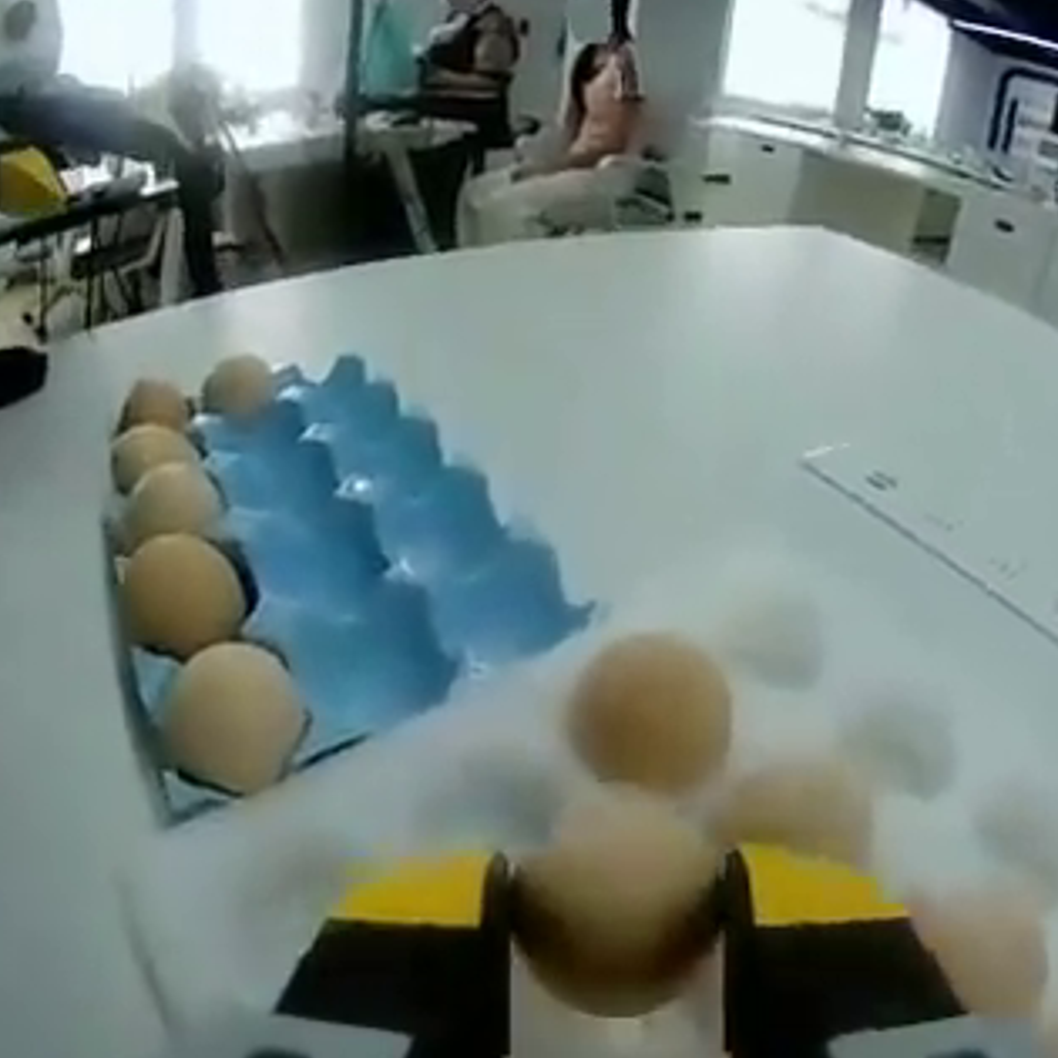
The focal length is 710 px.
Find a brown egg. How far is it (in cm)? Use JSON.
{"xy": [649, 720], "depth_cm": 16.9}
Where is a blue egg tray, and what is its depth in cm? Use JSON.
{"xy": [387, 569], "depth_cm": 22.5}
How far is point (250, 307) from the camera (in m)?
0.499
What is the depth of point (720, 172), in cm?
308.8
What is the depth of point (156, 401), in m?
0.276
